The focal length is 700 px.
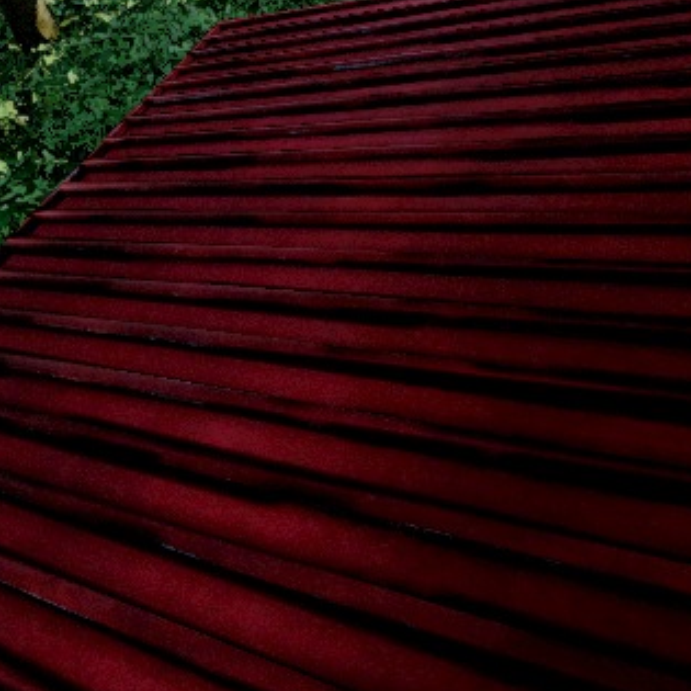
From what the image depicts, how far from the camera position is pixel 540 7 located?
2.76 metres

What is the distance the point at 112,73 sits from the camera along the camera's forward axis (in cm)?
1037

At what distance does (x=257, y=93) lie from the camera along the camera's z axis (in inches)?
117

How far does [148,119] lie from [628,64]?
79.2 inches

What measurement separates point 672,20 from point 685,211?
1052 millimetres

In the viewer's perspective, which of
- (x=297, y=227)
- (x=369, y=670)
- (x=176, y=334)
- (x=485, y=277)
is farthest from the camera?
(x=297, y=227)

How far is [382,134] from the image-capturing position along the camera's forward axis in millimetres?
2463

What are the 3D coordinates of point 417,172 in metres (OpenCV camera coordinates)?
(0.23, -0.57, 2.25)

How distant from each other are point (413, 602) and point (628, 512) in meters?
0.42

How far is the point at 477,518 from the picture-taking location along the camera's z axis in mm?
1444

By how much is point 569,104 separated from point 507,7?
2.74 ft

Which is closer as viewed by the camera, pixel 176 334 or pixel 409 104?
pixel 176 334

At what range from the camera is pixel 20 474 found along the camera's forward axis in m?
1.84

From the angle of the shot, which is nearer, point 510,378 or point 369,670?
point 369,670

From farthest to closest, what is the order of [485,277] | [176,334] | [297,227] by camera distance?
[297,227], [176,334], [485,277]

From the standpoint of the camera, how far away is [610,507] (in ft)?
4.64

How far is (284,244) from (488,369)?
2.69 feet

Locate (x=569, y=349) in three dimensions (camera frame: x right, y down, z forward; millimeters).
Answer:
(488, -8, 1657)

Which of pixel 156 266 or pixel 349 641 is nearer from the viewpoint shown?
pixel 349 641

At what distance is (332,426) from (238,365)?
366mm

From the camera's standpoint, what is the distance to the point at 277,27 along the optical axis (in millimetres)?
3404

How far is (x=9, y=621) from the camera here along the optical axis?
5.17ft

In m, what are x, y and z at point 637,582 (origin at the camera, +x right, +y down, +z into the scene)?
(0.47, 0.37, 1.31)
